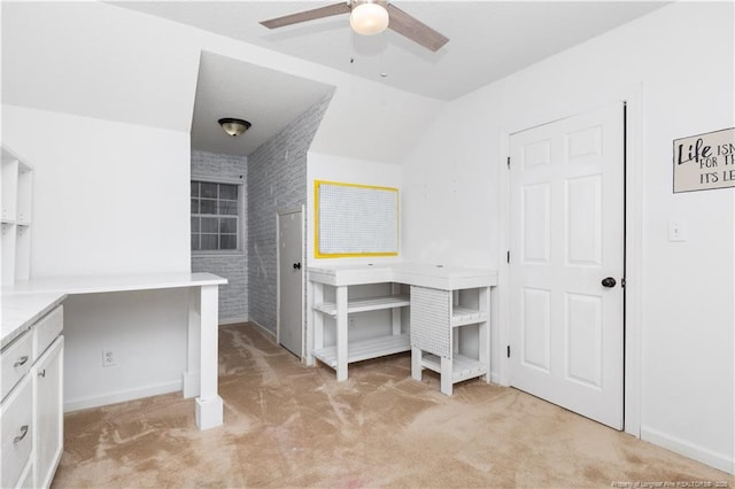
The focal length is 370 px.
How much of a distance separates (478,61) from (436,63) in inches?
12.1

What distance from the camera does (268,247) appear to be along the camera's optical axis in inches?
190

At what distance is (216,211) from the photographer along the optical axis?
5.56m

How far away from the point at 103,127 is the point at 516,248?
3275 mm

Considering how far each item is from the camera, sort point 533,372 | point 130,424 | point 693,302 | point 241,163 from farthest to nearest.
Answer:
point 241,163 > point 533,372 > point 130,424 > point 693,302

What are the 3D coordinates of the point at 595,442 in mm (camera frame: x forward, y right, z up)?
(2211, 1355, -1178)

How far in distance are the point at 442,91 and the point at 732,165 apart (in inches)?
83.8

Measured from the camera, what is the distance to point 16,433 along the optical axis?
131 cm

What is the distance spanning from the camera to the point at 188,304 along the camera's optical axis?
3.00m

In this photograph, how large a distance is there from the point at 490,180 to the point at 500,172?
4.3 inches

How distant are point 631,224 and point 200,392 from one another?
305 cm

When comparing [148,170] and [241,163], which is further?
[241,163]

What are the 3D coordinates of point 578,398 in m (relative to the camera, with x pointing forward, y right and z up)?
(2.58, 1.46, -1.07)

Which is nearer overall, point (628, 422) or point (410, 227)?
point (628, 422)

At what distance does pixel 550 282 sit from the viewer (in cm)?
276

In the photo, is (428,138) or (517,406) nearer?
(517,406)

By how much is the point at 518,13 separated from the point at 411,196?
2083 mm

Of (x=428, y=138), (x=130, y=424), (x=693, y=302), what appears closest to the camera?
(x=693, y=302)

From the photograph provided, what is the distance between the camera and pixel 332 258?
3.81 metres

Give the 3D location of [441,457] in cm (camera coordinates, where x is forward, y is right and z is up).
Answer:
(205, 41, -118)

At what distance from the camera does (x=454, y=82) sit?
3184 mm

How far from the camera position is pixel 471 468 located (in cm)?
195

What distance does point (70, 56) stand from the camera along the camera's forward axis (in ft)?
7.68
